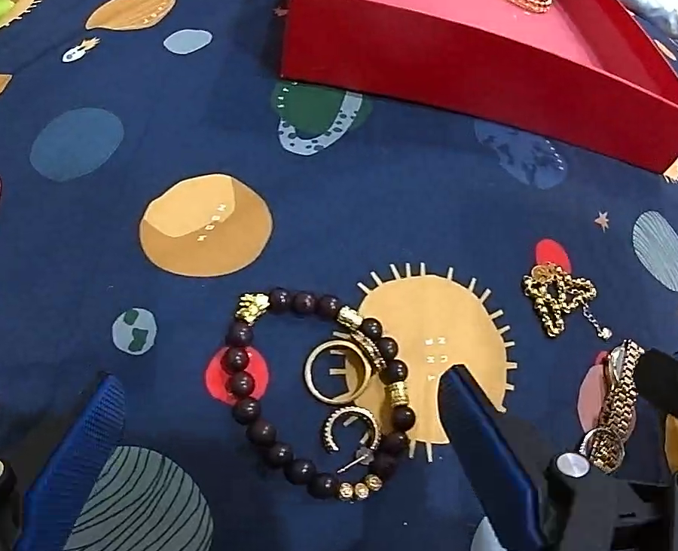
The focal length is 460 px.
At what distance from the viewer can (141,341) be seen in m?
0.13

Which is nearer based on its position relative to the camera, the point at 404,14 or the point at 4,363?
the point at 4,363

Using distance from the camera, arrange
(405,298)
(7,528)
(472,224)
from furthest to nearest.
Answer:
(472,224)
(405,298)
(7,528)

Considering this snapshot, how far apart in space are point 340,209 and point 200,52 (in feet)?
0.37

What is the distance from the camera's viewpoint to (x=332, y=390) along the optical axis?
14.2cm

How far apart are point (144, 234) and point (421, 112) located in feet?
0.45

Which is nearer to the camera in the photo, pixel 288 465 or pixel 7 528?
pixel 7 528

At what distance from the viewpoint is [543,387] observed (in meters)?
0.16

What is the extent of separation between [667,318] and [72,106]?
0.982 feet

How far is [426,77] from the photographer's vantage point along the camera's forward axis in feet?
0.64

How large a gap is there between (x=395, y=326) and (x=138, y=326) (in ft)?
0.28

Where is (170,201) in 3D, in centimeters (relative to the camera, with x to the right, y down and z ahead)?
(-6.1, -2.7, 15.9)

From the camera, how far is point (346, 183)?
0.18m

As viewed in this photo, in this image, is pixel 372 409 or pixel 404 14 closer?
pixel 372 409

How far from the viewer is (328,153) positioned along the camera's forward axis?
0.19m

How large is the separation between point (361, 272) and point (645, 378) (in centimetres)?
11.9

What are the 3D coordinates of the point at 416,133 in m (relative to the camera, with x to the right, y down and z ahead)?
(0.036, -0.063, 0.202)

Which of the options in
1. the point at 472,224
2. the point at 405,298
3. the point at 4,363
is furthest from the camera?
the point at 472,224

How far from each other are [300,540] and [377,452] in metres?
0.04

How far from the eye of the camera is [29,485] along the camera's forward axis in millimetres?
63

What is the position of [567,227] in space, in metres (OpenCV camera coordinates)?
(0.108, -0.021, 0.198)

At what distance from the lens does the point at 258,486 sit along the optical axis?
123 mm

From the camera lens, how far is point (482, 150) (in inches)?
8.08
